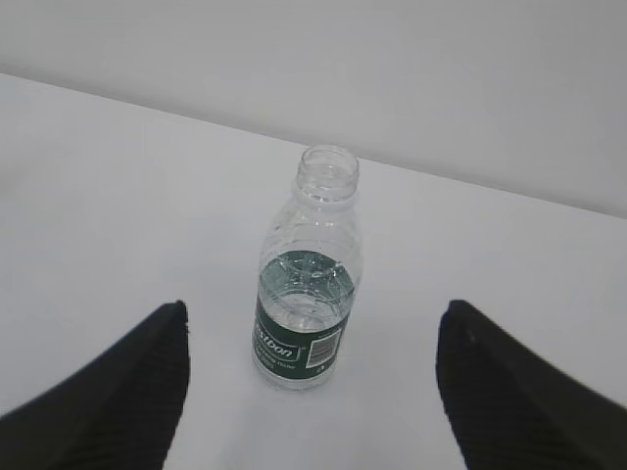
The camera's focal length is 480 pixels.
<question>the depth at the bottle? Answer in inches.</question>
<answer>Roughly 10.0 in.</answer>
